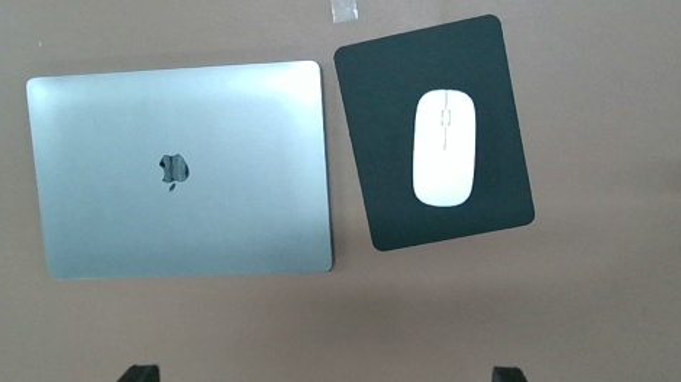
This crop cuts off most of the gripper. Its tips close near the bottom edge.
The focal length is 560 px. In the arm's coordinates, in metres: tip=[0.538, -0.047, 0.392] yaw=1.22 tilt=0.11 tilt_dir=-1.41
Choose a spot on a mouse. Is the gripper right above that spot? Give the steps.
Mouse: at (446, 115)
Where the gripper would land: (389, 174)
Gap right in the image ≈ 0.056 m
Gap up in the image ≈ 0.059 m
Image right, in the arm's axes = (cos(yaw), sin(yaw)) = (cos(1.22), sin(1.22)) = (0.344, 0.939)
Image up, in the arm's axes = (-sin(yaw), cos(yaw)) = (-0.939, 0.344)
Move = gap right · image right + gap up · image up = 0.056 · (0.344, 0.939) + 0.059 · (-0.939, 0.344) = (-0.036, 0.073) m
Goal = tip + move = (0.538, -0.047) + (-0.036, 0.073) = (0.502, 0.026) m
Distance to move = √((-0.036)² + 0.073²) = 0.081 m
Lined up (within 0.02 m)? 0.081 ≥ 0.02, so no
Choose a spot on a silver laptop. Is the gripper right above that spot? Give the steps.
Silver laptop: at (186, 170)
Where the gripper would land: (389, 174)
Gap right in the image ≈ -0.203 m
Gap up in the image ≈ 0.008 m
Image right, in the arm's axes = (cos(yaw), sin(yaw)) = (cos(1.22), sin(1.22)) = (0.344, 0.939)
Image up, in the arm's axes = (-sin(yaw), cos(yaw)) = (-0.939, 0.344)
Move = gap right · image right + gap up · image up = -0.203 · (0.344, 0.939) + 0.008 · (-0.939, 0.344) = (-0.077, -0.188) m
Goal = tip + move = (0.538, -0.047) + (-0.077, -0.188) = (0.461, -0.235) m
Distance to move = √((-0.077)² + (-0.188)²) = 0.203 m
Lined up (within 0.02 m)? 0.203 ≥ 0.02, so no
